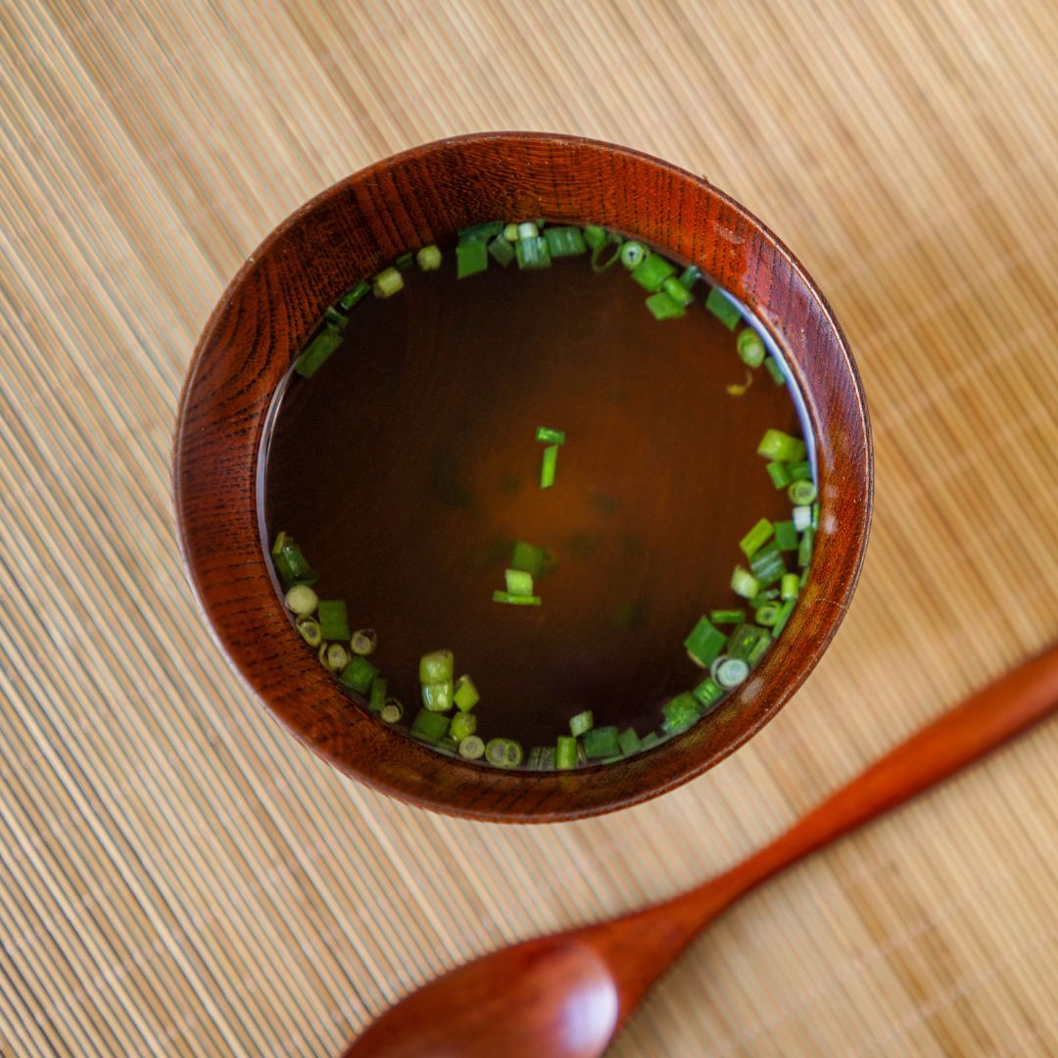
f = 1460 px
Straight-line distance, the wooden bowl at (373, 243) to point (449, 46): 4.1 centimeters.
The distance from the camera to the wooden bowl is 25.0 centimeters.
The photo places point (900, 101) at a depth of 26.1 centimeters.
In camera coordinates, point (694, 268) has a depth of 25.6 centimeters.
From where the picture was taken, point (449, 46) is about 26.1 centimeters away.
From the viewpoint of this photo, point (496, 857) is 25.9 centimeters away.
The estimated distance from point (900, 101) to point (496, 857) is 15.3 centimeters.
